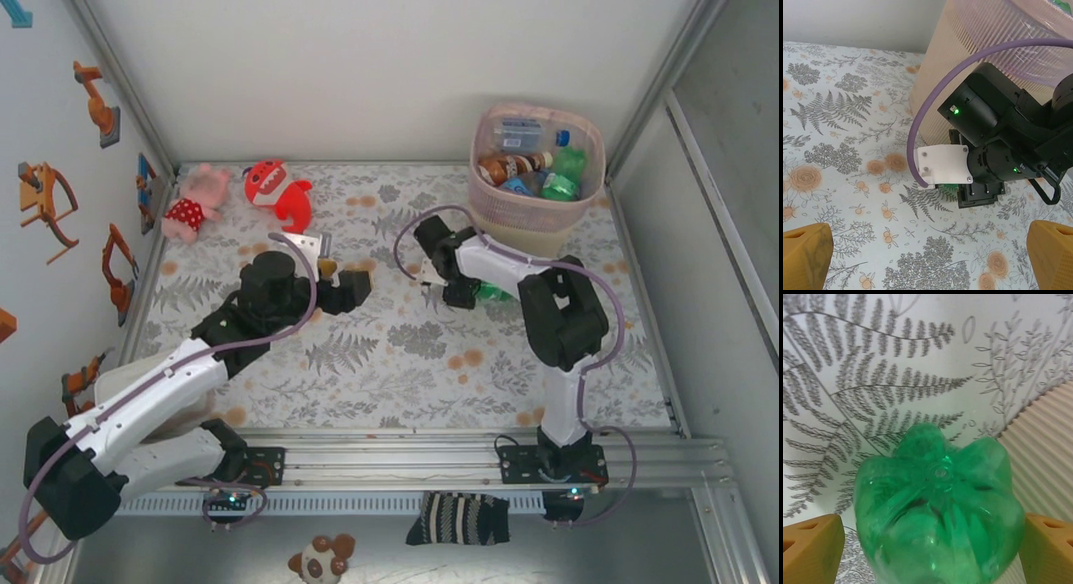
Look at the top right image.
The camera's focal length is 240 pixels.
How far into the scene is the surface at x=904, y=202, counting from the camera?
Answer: 38.0 cm
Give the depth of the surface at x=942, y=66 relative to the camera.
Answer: 39.7 cm
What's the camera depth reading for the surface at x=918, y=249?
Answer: 34.3 cm
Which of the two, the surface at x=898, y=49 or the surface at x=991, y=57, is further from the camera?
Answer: the surface at x=898, y=49
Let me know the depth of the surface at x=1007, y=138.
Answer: 23.2 cm
